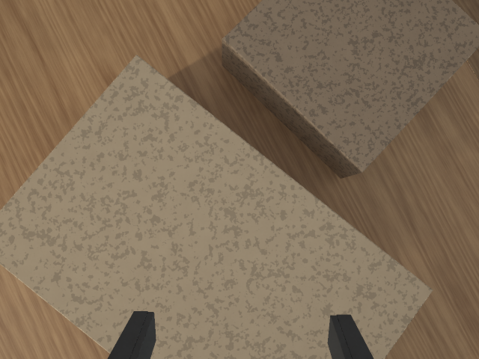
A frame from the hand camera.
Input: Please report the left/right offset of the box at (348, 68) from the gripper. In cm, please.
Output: right by 7.3 centimetres
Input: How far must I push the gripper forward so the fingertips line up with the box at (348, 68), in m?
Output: approximately 0.152 metres
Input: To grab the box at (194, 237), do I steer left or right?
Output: left
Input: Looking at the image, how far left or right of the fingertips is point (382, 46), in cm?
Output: right by 9.8 centimetres
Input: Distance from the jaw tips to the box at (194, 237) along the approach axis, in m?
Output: approximately 0.087 metres
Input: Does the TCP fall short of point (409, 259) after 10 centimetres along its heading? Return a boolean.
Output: true
